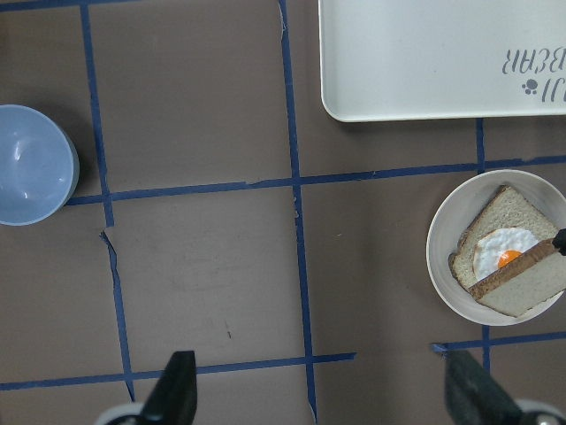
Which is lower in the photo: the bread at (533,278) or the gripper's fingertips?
the gripper's fingertips
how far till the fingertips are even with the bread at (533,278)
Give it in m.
0.322 m
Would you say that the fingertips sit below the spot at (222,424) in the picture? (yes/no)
no
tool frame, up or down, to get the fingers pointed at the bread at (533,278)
down
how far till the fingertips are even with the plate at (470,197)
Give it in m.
0.371 m
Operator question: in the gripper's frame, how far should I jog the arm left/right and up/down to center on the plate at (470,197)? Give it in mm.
221 mm to the right; 38 mm up
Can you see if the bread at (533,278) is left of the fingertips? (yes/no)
no
